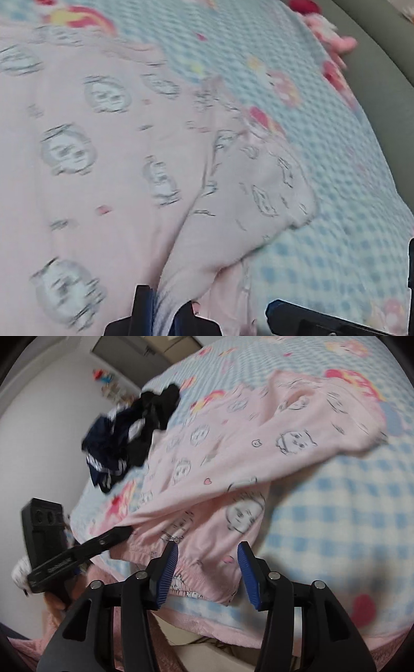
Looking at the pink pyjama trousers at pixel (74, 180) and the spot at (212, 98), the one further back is the spot at (212, 98).
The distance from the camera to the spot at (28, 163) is 6.9 inches.
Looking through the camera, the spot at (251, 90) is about 22.3 inches away.
